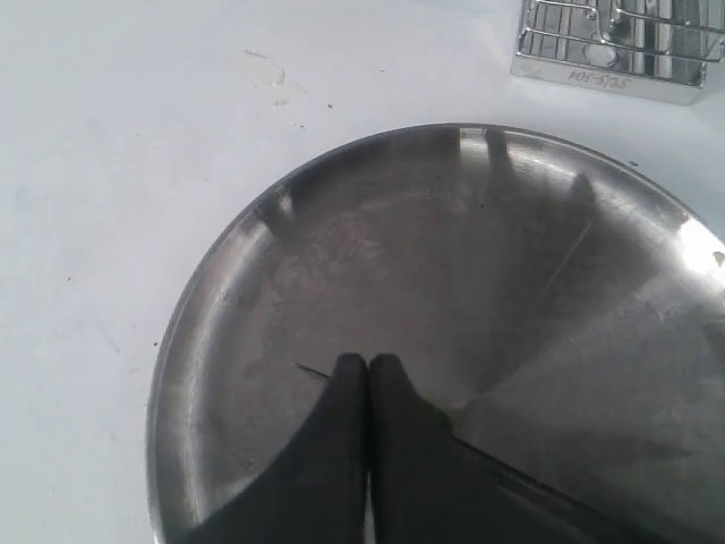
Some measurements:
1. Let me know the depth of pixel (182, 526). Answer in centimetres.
About 20.6 centimetres.
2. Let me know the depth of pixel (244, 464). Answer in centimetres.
About 22.1 centimetres.
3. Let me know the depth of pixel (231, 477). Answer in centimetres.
About 21.9 centimetres.
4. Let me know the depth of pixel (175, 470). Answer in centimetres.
About 21.5 centimetres.
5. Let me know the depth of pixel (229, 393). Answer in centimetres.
About 23.2 centimetres.
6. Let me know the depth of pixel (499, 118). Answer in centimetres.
About 30.4 centimetres.
